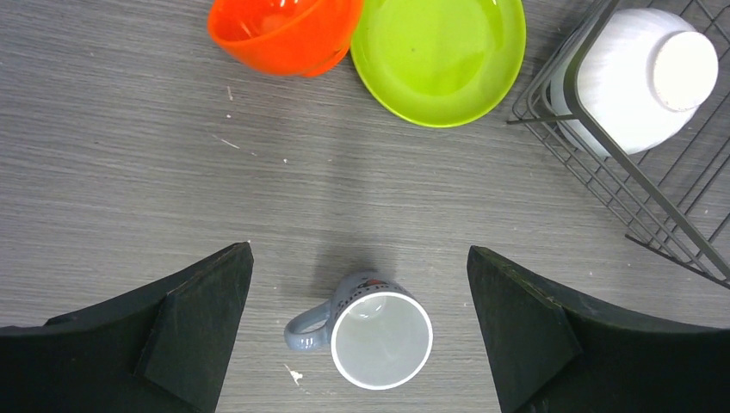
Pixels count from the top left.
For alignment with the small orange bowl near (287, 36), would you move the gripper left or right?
Left
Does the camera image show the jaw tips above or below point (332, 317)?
Above
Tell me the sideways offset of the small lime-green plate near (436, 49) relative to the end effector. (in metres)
0.065 metres to the right
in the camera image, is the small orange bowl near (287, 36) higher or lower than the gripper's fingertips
Higher
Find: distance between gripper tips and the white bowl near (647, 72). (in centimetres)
25.1 centimetres
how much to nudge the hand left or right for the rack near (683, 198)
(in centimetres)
33.2 centimetres to the right
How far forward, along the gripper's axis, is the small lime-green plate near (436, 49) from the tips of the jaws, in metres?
0.222 metres
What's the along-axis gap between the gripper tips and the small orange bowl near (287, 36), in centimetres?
13.0 centimetres
